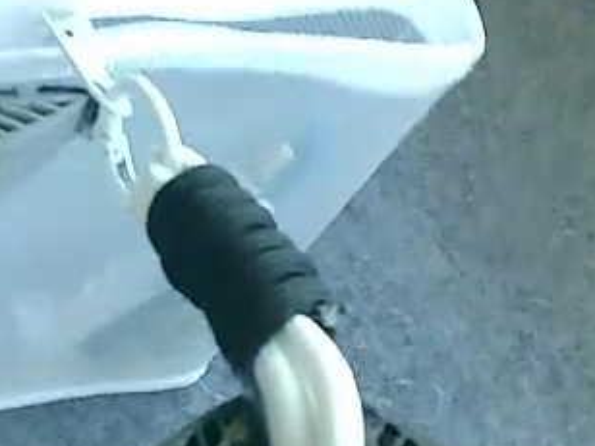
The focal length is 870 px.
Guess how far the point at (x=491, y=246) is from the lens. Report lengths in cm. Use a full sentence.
From where the picture was taken, the point at (x=491, y=246) is about 43.5 cm away.
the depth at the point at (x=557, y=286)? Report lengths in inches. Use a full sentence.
Seen from the camera, the point at (x=557, y=286) lies at a depth of 17.0 in.
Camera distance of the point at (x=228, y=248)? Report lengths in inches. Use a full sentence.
Relative to the camera, the point at (x=228, y=248) sits at a depth of 5.1 in.
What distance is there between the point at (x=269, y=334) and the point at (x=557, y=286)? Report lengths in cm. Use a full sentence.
distance from the point at (x=269, y=334) to the point at (x=557, y=286) is roughly 33.9 cm
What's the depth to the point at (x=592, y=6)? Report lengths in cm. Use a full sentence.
In this image, the depth of the point at (x=592, y=6) is roughly 53.8 cm.
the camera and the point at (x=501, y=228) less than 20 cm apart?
No
